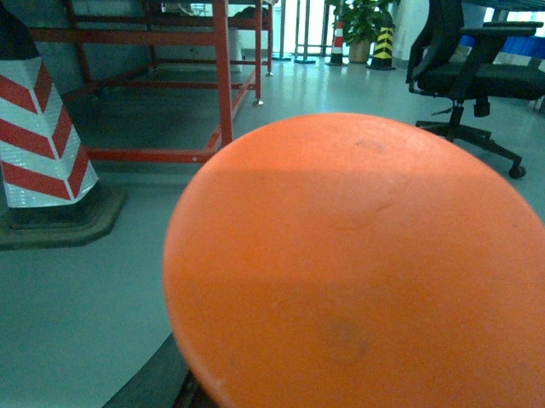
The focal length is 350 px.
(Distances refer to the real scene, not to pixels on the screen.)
Please determine how far apart the point at (78, 195) and the point at (413, 61) are. Roughly is fine.
Answer:
about 62 inches
Measured from the camera, is the point at (3, 188) farther than the point at (69, 130)? Answer yes or no.
Answer:
yes
I want to know how far the point at (280, 146) is from the camera. Roughly is fine.
Answer:
about 3 inches
How far away from the viewer does the point at (78, 195) sit? Roughly is fine.
Answer:
about 43 inches
how far the point at (79, 196) from the point at (111, 228)
Roughly is fine.
Answer:
about 5 inches
